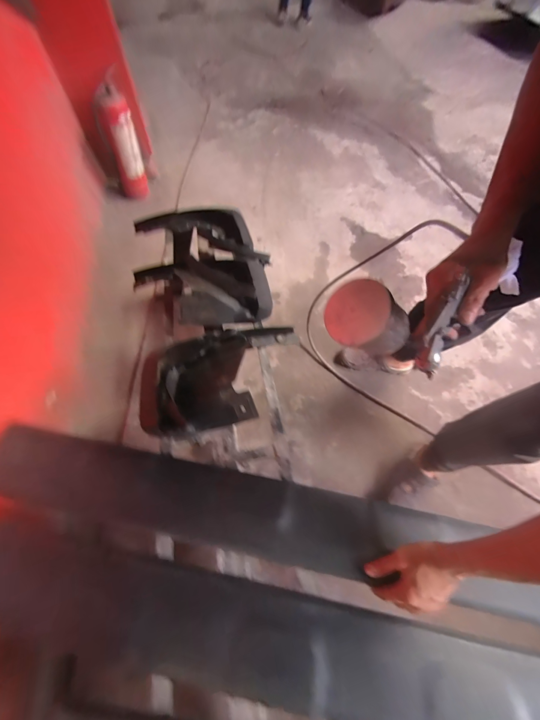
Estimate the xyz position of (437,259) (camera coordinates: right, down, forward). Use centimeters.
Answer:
(80.3, -48.0, 141.7)

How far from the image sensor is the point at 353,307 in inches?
13.28

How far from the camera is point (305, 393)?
1.058m

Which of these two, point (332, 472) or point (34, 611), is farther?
point (332, 472)

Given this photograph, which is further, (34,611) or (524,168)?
(34,611)

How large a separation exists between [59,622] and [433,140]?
2782 millimetres

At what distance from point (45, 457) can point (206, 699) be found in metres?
0.486

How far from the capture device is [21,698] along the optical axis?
608mm

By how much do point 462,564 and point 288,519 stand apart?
0.261m

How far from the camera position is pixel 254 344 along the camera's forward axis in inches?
29.10

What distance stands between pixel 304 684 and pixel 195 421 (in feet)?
1.438

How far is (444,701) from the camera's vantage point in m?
0.415

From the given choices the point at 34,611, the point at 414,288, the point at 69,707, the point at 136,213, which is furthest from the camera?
the point at 136,213

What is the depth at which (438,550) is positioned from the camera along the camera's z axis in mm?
434

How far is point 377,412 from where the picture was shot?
1.019m

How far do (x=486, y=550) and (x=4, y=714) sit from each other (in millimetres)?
937

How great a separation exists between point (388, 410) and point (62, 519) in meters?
0.939

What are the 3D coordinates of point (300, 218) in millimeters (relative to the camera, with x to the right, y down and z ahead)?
(165, -764, 1591)

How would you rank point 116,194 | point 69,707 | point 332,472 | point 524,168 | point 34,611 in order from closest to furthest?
point 524,168 < point 69,707 < point 34,611 < point 332,472 < point 116,194

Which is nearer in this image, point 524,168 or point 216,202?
point 524,168

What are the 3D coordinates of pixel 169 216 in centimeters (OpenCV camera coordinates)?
(-32.5, -46.3, 95.1)

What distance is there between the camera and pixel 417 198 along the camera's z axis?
1653mm

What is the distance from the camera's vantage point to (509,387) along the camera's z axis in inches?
41.84
